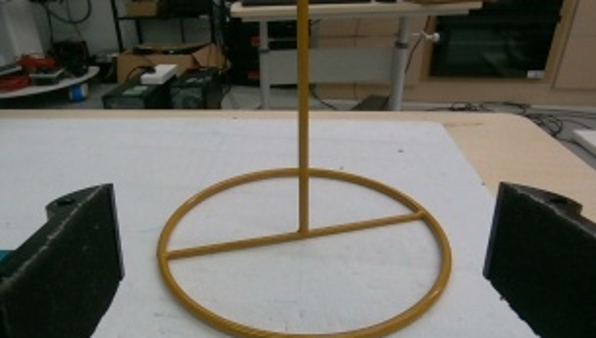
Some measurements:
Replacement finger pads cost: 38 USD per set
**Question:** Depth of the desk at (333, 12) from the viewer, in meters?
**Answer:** about 1.36 meters

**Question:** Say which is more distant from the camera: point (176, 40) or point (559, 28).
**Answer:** point (176, 40)

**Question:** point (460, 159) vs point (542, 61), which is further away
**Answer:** point (542, 61)

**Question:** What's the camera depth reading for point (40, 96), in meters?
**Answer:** about 2.69 meters

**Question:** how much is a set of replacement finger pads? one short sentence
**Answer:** A set of replacement finger pads costs 38 USD.

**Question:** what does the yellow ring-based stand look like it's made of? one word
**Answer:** Metal

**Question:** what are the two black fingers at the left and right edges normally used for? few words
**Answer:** Gripping and holding objects

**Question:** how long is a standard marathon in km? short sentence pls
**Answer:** A standard marathon is about 42.2 km long.

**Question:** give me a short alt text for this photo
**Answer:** A mustard-yellow upright rod on a ring-shaped base stands on a white-covered table in a cluttered workspace.

